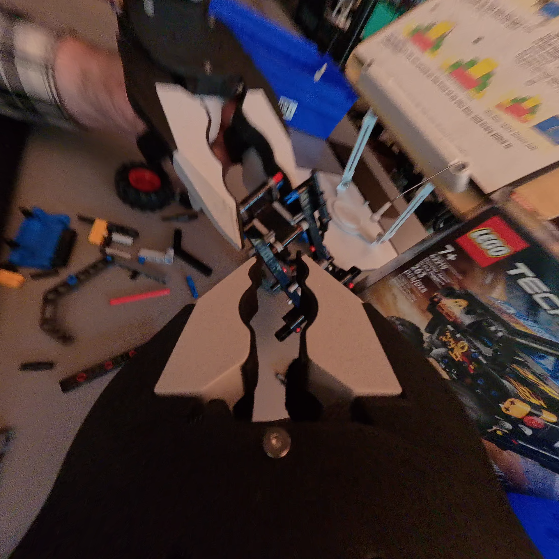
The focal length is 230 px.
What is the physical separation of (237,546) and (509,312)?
24.0cm

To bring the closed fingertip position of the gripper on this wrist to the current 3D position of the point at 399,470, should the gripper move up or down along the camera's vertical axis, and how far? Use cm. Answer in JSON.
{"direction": "down", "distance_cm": 5.2}

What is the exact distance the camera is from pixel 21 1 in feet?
1.13

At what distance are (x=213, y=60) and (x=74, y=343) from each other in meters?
0.22

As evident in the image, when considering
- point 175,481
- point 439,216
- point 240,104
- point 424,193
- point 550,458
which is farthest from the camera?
point 439,216

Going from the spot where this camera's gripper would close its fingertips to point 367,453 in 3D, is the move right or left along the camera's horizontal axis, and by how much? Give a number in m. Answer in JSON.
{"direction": "right", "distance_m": 0.017}

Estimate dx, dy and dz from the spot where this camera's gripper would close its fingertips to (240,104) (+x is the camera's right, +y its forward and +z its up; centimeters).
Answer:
(-2.7, 0.7, 10.4)

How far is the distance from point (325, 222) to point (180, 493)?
153 mm

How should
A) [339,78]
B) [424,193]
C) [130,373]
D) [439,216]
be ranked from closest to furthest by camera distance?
[130,373] → [424,193] → [339,78] → [439,216]

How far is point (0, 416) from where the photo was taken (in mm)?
145

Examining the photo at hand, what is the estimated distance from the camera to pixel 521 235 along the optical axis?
0.16 m

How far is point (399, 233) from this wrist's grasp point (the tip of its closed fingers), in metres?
0.43

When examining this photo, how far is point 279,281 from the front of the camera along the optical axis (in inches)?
6.57

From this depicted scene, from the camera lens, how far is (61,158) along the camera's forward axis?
0.25m

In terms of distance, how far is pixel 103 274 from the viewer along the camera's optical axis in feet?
0.69

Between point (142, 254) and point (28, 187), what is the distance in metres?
0.12

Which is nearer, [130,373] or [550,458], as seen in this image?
[130,373]

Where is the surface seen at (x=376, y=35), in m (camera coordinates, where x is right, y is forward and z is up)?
(0.134, 0.325, 0.338)

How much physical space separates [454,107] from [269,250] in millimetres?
287

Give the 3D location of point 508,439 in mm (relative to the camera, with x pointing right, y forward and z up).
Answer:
(221, 226, -155)

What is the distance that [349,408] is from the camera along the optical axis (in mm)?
61

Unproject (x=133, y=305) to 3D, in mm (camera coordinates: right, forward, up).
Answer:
(-130, 208, -23)

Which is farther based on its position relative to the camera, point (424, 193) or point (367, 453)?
point (424, 193)

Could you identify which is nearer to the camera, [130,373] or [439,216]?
[130,373]

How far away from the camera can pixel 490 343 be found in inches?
8.00

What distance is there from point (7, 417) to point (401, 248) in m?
0.54

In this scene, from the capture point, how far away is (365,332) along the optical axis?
0.08 metres
